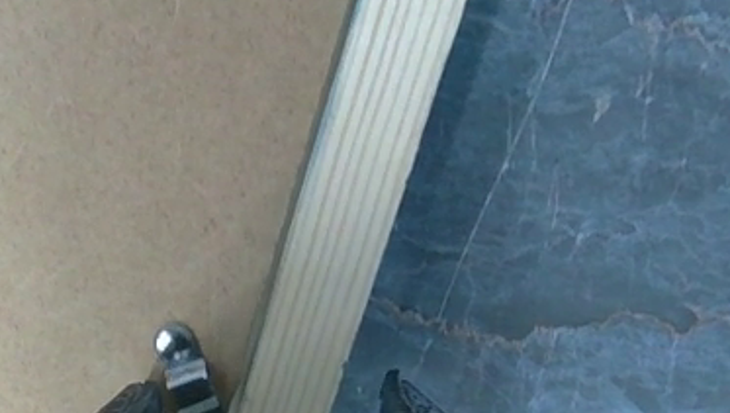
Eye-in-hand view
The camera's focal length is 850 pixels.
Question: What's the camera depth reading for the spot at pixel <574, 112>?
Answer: 15.2 cm

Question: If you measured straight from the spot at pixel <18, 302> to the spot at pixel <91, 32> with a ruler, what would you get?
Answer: 5.0 cm

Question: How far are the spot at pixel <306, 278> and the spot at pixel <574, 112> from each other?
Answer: 5.4 cm

